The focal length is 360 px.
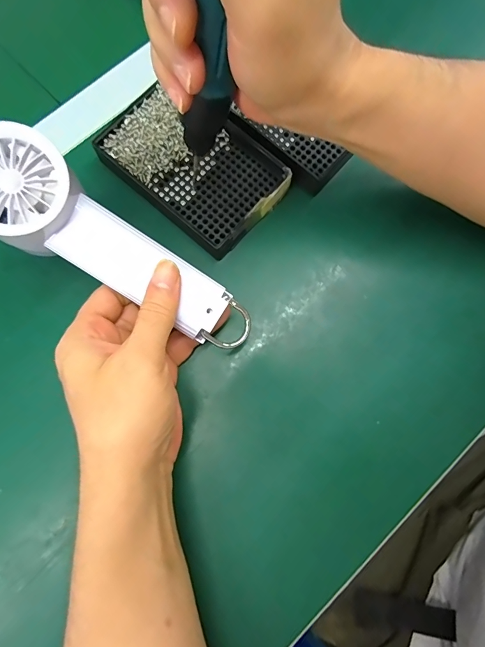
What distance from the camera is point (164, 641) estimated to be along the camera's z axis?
0.19 meters

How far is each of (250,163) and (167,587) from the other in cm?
29.7

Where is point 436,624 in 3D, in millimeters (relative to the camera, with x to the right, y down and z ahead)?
(190, 294, 348)

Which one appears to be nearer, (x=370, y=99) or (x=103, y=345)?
(x=370, y=99)

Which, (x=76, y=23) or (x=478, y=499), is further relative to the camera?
(x=478, y=499)

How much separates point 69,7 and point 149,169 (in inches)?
6.60

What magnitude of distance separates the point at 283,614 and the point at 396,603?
0.533ft

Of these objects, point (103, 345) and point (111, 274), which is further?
point (111, 274)

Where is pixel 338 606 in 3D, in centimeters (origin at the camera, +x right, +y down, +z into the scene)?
(10.1, 29.8, 37.5)

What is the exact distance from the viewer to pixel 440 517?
38.6cm

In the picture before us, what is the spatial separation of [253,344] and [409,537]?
29.6 centimetres

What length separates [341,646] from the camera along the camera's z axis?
1.289 feet

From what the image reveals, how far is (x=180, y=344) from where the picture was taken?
262 mm

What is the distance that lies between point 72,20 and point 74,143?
0.11 m

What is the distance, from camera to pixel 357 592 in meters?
0.37

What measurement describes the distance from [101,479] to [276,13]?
222mm

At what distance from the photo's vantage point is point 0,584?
0.24m

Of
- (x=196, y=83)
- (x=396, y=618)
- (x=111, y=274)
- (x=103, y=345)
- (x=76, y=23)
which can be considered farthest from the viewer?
(x=396, y=618)

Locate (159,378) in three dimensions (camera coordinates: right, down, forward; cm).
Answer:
(-4.5, 2.9, 19.3)

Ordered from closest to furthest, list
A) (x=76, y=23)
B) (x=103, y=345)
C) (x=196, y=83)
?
(x=196, y=83)
(x=103, y=345)
(x=76, y=23)

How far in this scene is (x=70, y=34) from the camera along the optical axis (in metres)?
0.31

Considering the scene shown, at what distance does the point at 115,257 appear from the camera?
0.744 feet

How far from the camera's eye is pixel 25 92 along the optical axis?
331 mm
